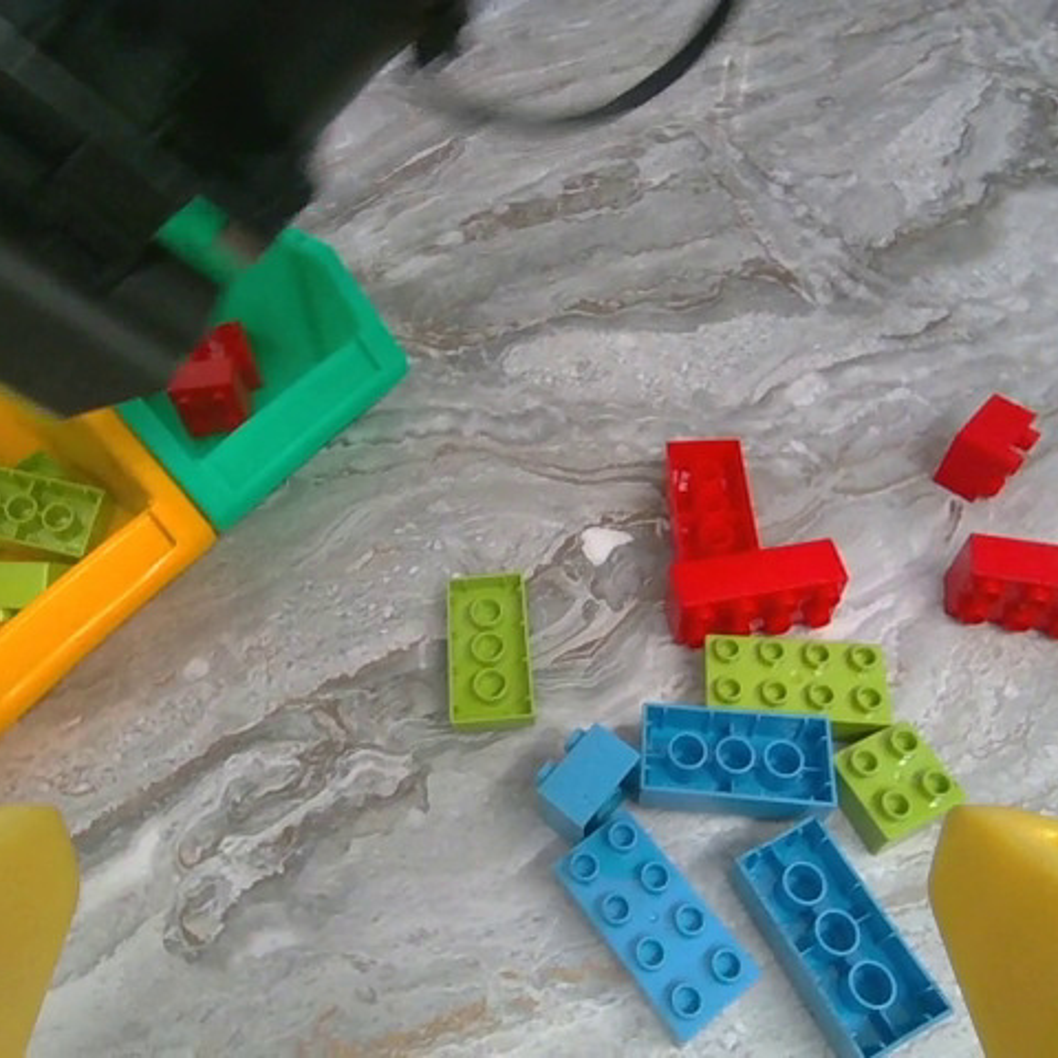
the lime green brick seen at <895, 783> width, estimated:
0.036 m
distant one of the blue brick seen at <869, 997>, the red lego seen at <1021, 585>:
the red lego
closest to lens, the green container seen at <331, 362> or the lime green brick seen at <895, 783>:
the lime green brick
